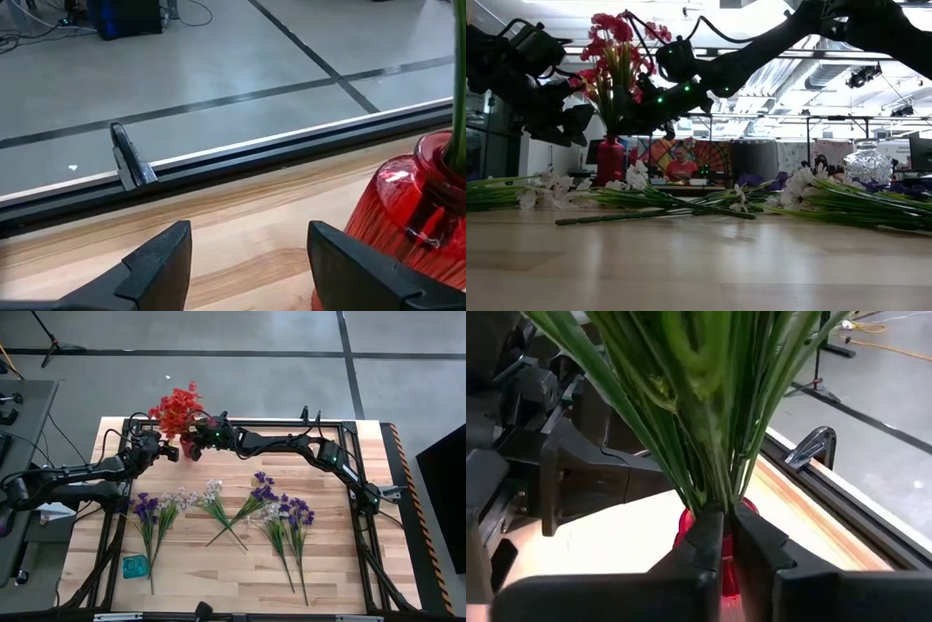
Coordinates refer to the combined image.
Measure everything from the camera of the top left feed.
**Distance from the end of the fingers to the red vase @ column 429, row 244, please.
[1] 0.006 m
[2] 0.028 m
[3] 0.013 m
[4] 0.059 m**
4

